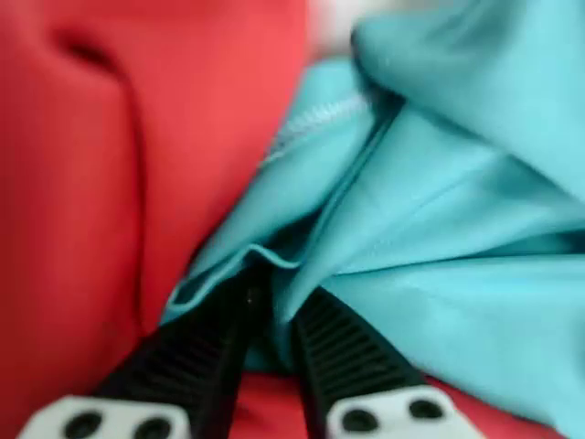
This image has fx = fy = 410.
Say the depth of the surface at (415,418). 75mm
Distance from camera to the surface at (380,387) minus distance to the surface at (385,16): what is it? -42mm
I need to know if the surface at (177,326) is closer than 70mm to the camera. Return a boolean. False
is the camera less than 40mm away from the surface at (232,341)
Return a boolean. False
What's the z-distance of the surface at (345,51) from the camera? 129mm
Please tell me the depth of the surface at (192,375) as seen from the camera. 86mm
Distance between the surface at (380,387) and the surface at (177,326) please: 49mm
